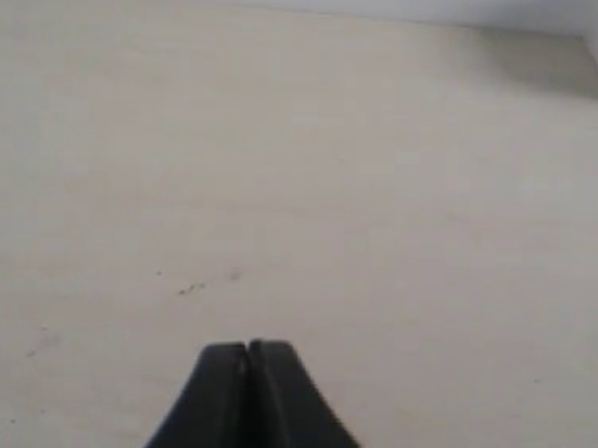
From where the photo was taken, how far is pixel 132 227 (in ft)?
1.333

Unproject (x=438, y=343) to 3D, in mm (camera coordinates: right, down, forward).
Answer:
(64, 55, 370)

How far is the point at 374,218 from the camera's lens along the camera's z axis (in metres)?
0.442

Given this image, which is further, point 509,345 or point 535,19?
point 535,19

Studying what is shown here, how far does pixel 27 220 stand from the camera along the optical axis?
0.401 meters

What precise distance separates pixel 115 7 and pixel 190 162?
0.759ft

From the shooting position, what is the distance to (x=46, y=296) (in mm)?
360

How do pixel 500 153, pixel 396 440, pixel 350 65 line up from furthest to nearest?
pixel 350 65 > pixel 500 153 > pixel 396 440

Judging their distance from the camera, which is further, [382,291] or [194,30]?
[194,30]

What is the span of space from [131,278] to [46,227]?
59 millimetres

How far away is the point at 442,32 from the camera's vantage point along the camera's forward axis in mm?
659

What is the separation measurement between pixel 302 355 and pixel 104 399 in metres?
0.089

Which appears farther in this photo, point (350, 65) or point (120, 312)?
point (350, 65)

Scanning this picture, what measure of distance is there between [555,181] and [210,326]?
250 millimetres

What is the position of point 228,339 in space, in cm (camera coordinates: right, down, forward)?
(-3.2, 5.2, 35.5)

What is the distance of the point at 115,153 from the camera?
1.507ft

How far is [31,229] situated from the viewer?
0.396 m

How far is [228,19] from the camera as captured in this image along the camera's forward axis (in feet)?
2.069

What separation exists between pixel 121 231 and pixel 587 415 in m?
0.234

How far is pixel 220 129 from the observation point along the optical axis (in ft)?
1.624

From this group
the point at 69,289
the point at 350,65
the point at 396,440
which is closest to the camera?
the point at 396,440

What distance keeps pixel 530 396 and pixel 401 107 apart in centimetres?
25.0

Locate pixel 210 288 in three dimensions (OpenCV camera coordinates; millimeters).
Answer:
(-43, 31, 379)
